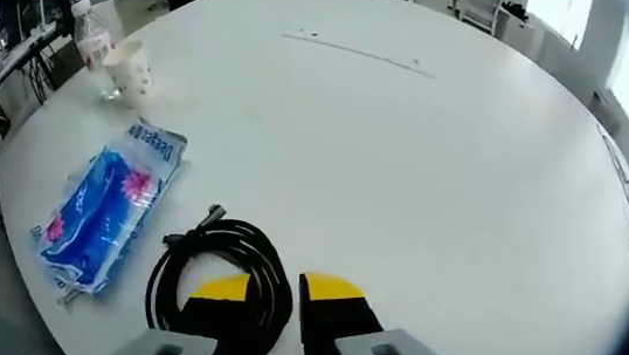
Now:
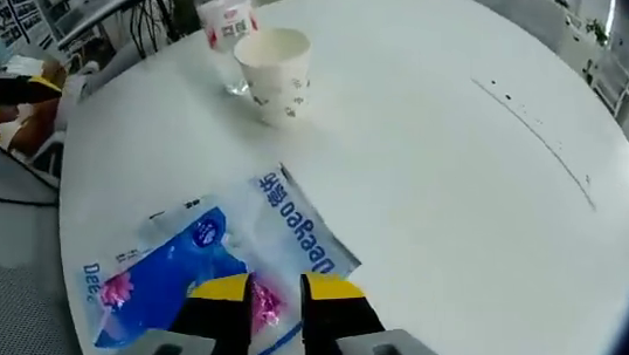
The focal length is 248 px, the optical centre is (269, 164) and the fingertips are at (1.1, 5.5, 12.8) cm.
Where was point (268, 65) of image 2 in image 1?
[120, 61]
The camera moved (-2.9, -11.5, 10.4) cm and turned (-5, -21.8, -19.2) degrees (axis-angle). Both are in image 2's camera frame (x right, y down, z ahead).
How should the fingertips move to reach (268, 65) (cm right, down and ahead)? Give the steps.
In image 1: (120, 61)
Lens distortion: too large to triangulate
Depth by eye ≈ 17.5 cm
Right of the camera ≈ -0.1 cm
Down from the camera ≈ -7.4 cm
Offset = (right, down, depth) − fingertips = (-0.1, -7.4, 17.5) − (1.1, 5.5, 12.8) = (-1.2, -12.9, 4.7) cm
Is that point where the fingertips would close? no
